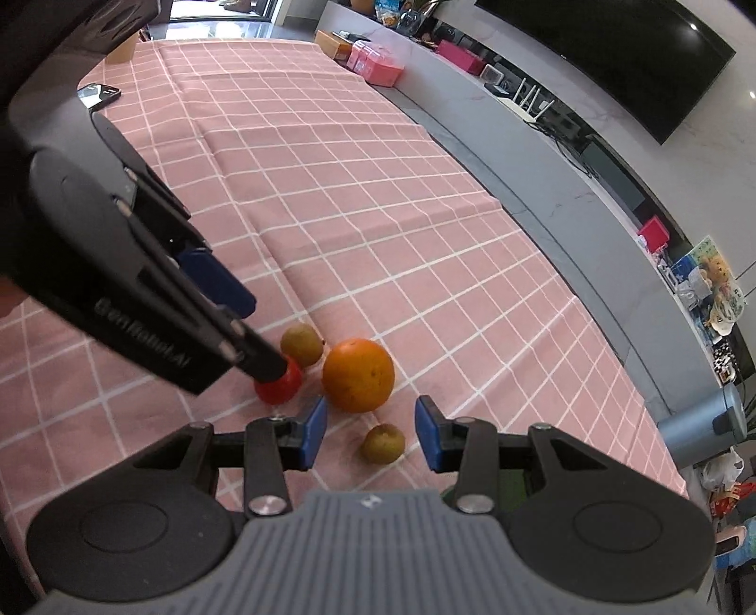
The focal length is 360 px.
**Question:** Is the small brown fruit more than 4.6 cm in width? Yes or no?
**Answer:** no

